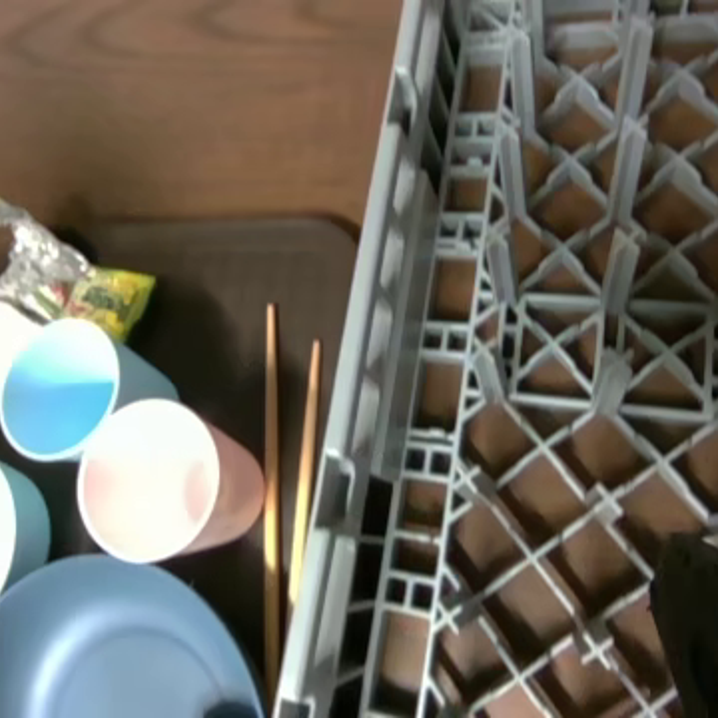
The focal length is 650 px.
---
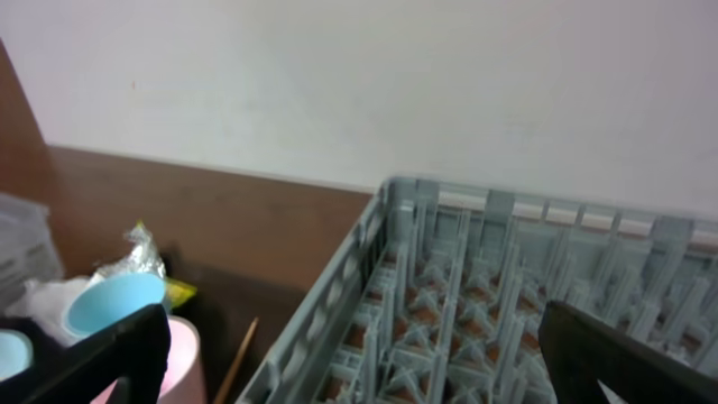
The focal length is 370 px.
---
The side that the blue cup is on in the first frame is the left.
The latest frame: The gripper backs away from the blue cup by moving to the right.
